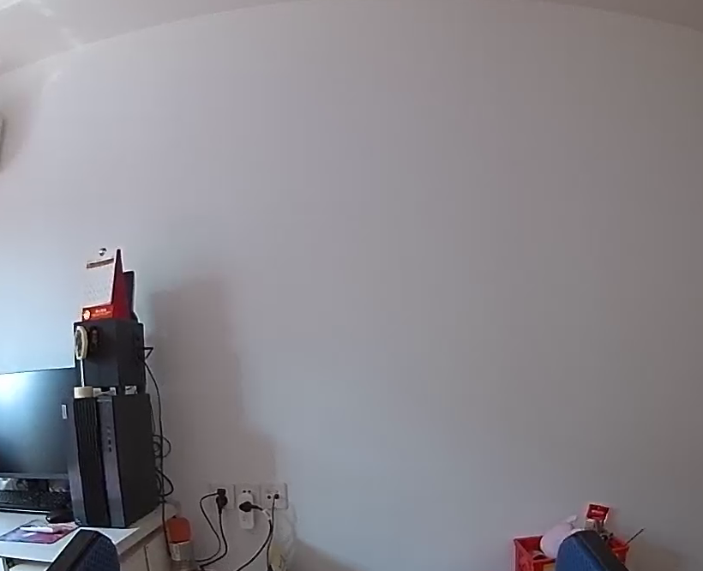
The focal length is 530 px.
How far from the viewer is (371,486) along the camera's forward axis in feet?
5.15

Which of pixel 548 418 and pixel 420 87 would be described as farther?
pixel 420 87

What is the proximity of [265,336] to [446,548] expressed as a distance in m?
0.90

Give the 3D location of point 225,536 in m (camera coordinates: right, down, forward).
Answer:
(-0.406, 0.794, 1.522)

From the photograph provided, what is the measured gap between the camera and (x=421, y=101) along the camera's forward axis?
1835mm

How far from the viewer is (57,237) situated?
1772 millimetres

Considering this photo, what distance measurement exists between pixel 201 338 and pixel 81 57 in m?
1.40

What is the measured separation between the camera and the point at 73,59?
1.94 m

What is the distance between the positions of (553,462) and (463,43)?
1.57 m

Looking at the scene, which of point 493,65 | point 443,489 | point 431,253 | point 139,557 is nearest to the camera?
point 139,557

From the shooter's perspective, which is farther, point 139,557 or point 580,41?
point 580,41

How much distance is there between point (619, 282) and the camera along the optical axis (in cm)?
169.3

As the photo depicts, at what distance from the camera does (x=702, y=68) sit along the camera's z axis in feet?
6.17

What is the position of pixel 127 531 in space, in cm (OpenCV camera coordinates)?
(-60.5, 63.7, 120.9)

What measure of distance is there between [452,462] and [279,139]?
1239mm

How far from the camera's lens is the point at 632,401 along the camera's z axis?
1608 millimetres

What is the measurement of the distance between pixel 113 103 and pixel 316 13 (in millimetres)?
869

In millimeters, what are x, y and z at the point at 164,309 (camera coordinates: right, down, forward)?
(-627, 66, 1699)

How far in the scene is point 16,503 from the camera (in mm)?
1387

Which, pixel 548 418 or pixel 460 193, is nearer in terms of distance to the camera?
pixel 548 418

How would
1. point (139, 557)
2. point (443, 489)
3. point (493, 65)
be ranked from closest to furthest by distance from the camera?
point (139, 557) → point (443, 489) → point (493, 65)

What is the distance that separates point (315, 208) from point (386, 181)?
257mm

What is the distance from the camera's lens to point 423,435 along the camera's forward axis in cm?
160.1
